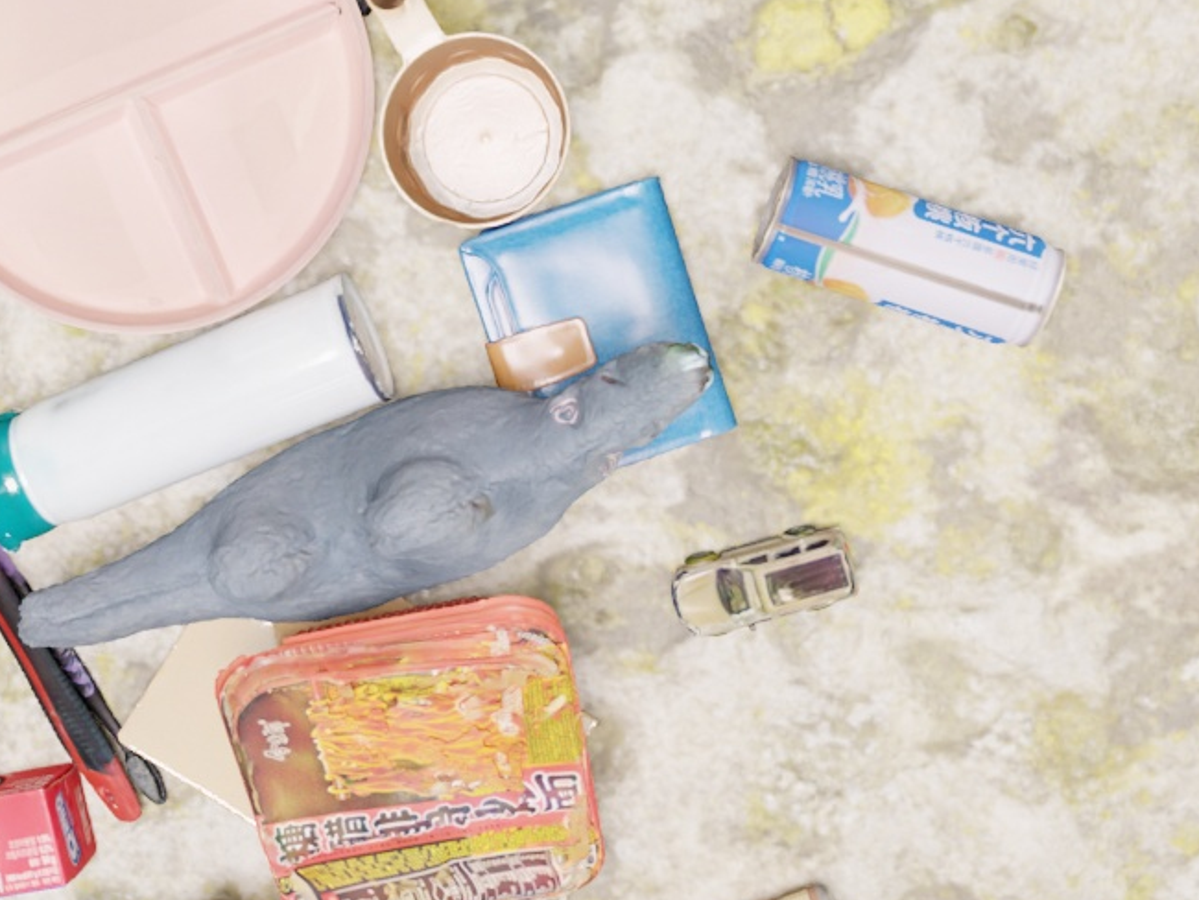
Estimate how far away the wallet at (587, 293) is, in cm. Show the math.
Endpoints: (553, 208), (637, 462)
Real span ~ 13.1 cm
Span in pixels = sqrt((637 - 553)**2 + (462 - 208)**2) = 268 px
Focal length ~ 1690 px
Distance = focal length * real span / span in pixels = 1690 * 13.1 / 268 = 82.6 cm
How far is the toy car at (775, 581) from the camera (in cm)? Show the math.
Endpoints: (672, 604), (850, 556)
Real span ~ 9.1 cm
Span in pixels = sqrt((850 - 672)**2 + (604 - 556)**2) = 184 px
Distance = focal length * real span / span in pixels = 1690 * 9.1 / 184 = 83.6 cm
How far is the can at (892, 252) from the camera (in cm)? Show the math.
Endpoints: (768, 206), (1055, 302)
Real span ~ 14.2 cm
Span in pixels = sqrt((1055 - 768)**2 + (302 - 206)**2) = 303 px
Distance = focal length * real span / span in pixels = 1690 * 14.2 / 303 = 79.2 cm
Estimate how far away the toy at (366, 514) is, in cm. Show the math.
Endpoints: (20, 611), (712, 379)
Real span ~ 34.4 cm
Span in pixels = sqrt((712 - 20)**2 + (611 - 379)**2) = 730 px
Distance = focal length * real span / span in pixels = 1690 * 34.4 / 730 = 79.6 cm
